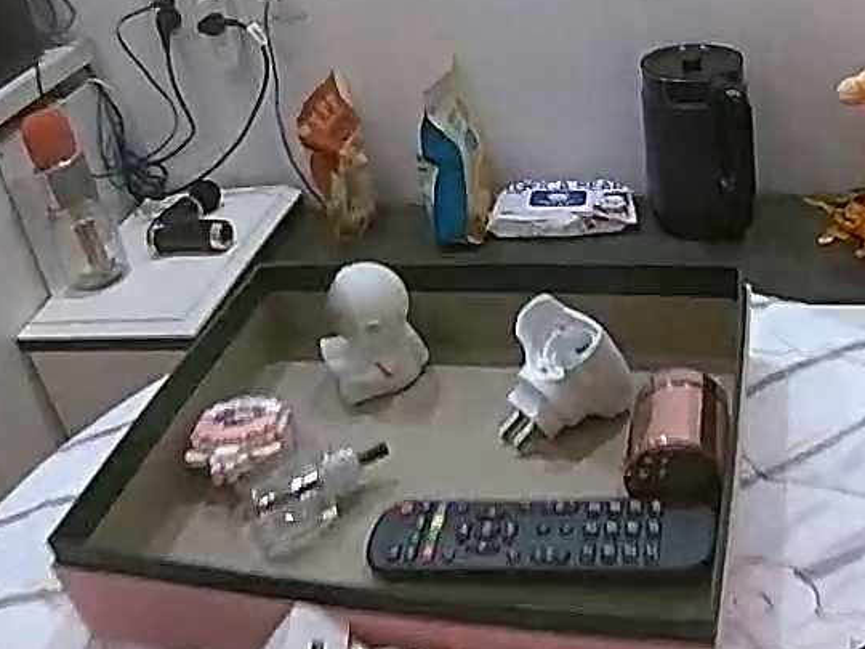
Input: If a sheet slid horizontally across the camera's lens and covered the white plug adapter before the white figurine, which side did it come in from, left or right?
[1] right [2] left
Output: [1]
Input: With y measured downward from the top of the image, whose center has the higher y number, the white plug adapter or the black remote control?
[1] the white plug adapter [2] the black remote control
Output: [2]
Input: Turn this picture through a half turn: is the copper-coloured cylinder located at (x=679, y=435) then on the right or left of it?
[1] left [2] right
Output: [1]
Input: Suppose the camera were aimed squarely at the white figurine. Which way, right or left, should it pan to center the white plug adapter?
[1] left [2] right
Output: [2]
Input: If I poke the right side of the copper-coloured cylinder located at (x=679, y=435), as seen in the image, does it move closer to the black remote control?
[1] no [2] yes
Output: [2]
